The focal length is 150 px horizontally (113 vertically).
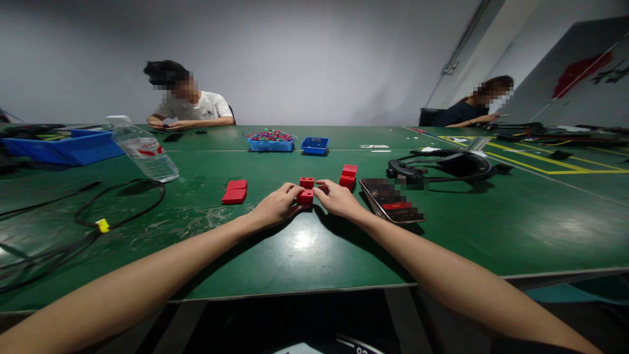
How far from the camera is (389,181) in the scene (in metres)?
0.449

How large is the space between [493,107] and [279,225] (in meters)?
3.965

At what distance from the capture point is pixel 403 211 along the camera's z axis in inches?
11.93

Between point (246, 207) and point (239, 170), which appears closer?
point (246, 207)

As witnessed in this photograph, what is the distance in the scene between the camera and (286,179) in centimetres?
47.4

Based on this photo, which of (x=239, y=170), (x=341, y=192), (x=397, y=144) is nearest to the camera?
(x=341, y=192)

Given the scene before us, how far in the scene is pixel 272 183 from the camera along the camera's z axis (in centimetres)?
45.2

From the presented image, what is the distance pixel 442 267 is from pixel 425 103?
13.094ft

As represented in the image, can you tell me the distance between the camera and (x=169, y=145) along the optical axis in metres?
0.763

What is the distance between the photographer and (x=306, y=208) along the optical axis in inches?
13.44

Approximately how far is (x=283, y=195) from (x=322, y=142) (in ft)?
1.647

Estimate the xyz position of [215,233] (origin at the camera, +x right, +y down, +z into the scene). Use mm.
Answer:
(-151, 131, 239)

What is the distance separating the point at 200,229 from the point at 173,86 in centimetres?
151.9

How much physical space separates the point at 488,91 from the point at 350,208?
2371mm

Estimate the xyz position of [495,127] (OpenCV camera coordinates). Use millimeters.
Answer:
(1670, -526, 1358)

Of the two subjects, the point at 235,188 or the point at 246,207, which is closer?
the point at 246,207

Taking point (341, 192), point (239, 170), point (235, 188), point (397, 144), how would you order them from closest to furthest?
point (341, 192) < point (235, 188) < point (239, 170) < point (397, 144)

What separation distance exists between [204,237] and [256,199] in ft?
0.534

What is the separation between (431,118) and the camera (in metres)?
1.758

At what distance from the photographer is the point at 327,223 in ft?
1.038

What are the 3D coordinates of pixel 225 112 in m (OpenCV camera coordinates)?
(-0.682, -0.629, 1.222)

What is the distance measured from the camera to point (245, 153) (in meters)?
0.658
